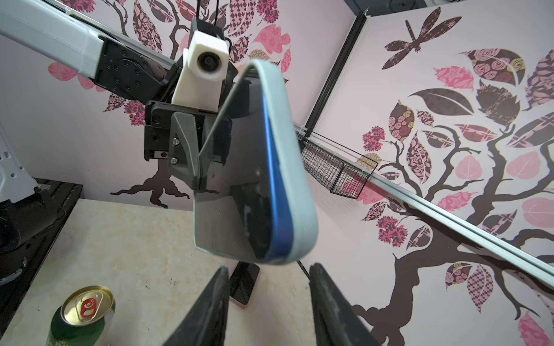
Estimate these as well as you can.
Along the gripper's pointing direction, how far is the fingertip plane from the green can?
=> 75 millimetres
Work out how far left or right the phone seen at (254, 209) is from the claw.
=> Left by 6 millimetres
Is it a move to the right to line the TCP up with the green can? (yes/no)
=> No
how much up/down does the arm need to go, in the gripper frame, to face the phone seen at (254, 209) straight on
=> Up by 45 millimetres
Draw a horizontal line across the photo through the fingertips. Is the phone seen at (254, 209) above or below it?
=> Above
